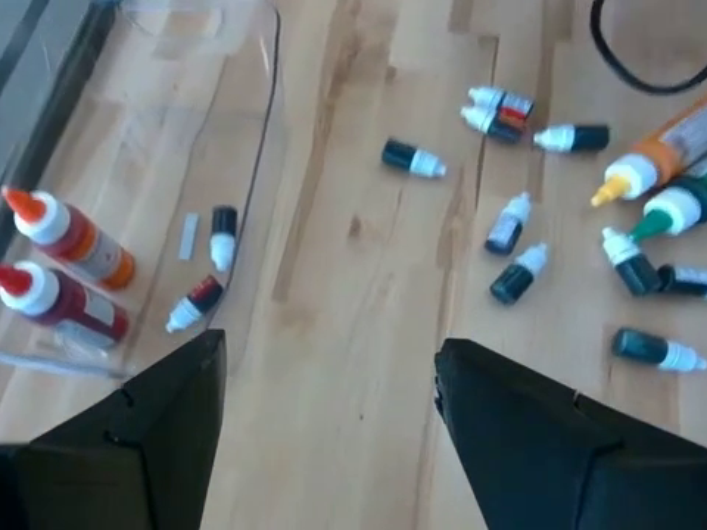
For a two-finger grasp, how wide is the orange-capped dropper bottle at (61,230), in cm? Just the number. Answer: 3.3
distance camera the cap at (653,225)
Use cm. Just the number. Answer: 33.3
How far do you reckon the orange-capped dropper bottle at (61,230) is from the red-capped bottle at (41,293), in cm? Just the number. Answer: 4.3
